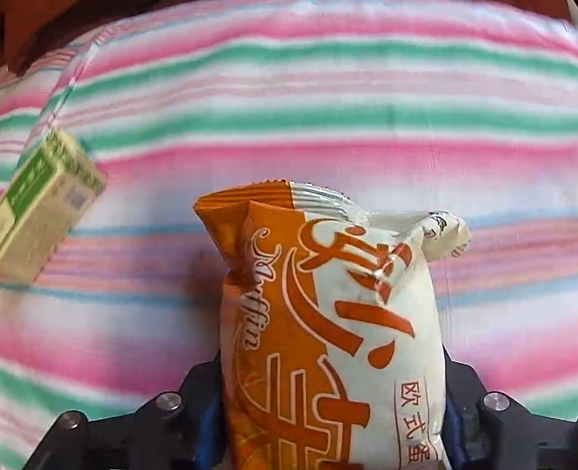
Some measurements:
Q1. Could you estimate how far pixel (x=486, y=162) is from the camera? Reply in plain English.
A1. Around 12.7cm.

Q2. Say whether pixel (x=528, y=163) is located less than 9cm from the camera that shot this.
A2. no

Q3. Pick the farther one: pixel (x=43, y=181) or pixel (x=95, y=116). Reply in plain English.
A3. Pixel (x=95, y=116) lies farther out.

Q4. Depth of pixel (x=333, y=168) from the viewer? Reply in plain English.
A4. It's roughly 13.7cm from the lens.

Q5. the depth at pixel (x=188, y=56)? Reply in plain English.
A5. The camera is 17.5cm from pixel (x=188, y=56).

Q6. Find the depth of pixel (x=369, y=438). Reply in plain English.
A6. 6.2cm.

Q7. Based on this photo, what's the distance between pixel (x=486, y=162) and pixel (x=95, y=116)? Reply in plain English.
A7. Somewhere around 20.2cm.

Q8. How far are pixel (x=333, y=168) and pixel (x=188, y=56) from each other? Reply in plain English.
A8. It comes to 11.2cm.

